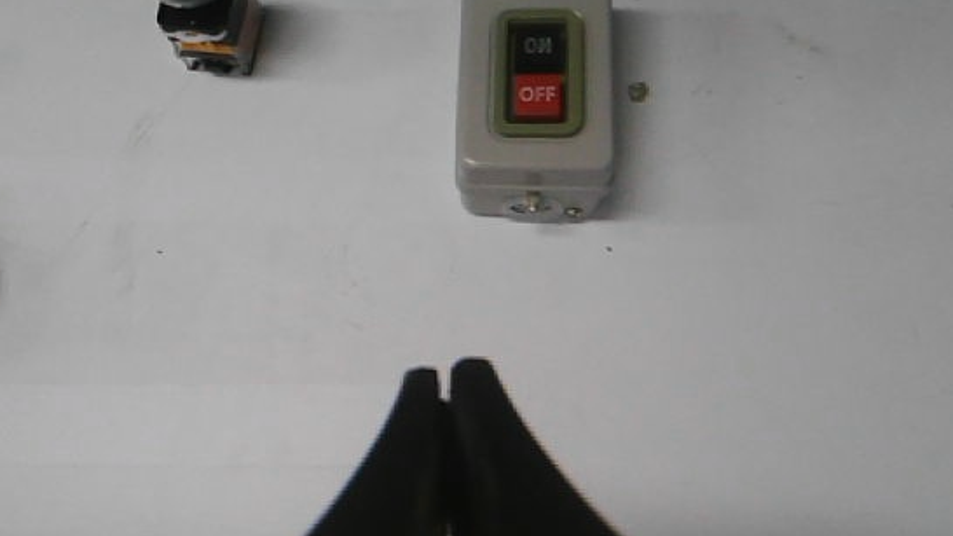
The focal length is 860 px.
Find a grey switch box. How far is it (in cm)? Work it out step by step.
Position in the image: (534, 137)
Opposite edges: (459, 83), (611, 83)
Span in the image = 611 - 459 = 152 px
True span: about 5.6 cm
Depth = focal length * true span / span in the image = 860 * 5.6 / 152 = 31.7 cm
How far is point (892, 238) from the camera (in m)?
0.34
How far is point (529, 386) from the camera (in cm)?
32.7
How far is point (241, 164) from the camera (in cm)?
36.5
